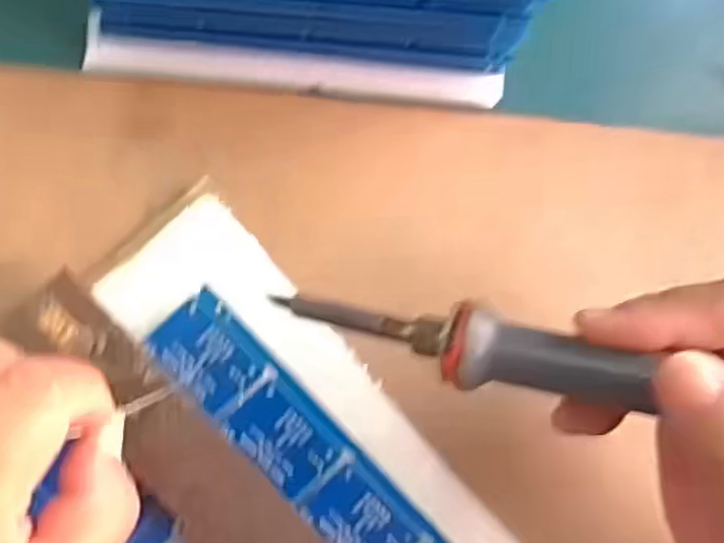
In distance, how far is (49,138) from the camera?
0.29m

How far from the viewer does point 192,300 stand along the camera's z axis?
270 millimetres

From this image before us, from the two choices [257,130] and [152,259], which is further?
[257,130]

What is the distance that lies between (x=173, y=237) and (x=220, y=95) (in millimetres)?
67

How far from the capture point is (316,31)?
11.93 inches

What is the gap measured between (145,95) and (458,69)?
12.8 cm

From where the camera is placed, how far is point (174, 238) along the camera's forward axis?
0.909 feet

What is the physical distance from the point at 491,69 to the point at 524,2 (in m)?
0.04

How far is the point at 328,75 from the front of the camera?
12.46 inches

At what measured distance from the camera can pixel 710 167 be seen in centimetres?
33.5

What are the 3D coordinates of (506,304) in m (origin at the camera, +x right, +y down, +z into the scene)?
(0.057, 0.014, 0.312)

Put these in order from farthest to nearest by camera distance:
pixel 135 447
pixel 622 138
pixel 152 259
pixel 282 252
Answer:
pixel 622 138 > pixel 282 252 > pixel 152 259 > pixel 135 447

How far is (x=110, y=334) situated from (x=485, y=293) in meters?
0.15

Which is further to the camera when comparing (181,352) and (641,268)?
(641,268)

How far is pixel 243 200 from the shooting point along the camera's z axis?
0.994 ft

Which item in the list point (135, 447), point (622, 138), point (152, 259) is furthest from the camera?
point (622, 138)

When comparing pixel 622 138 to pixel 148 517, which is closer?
pixel 148 517

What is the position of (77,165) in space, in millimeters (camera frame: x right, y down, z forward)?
(-114, -42, 294)

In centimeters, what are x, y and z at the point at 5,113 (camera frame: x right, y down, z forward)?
(-14.2, -6.2, 29.2)

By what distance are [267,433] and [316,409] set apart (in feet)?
0.07

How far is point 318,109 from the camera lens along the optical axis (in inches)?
12.49

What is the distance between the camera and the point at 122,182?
29.4cm

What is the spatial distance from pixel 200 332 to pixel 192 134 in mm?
85
